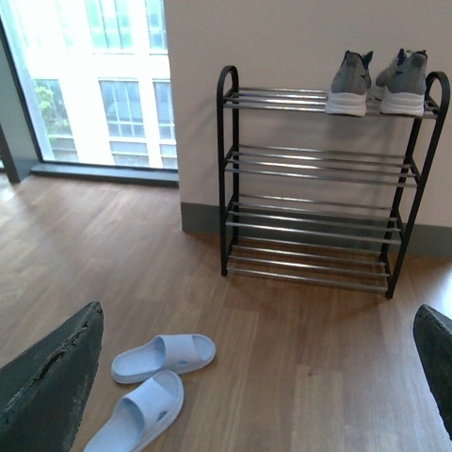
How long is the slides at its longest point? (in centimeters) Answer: 23.2 centimetres.
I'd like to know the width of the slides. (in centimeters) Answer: 7.5 centimetres.
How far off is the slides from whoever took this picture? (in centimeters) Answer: 82.1 centimetres.
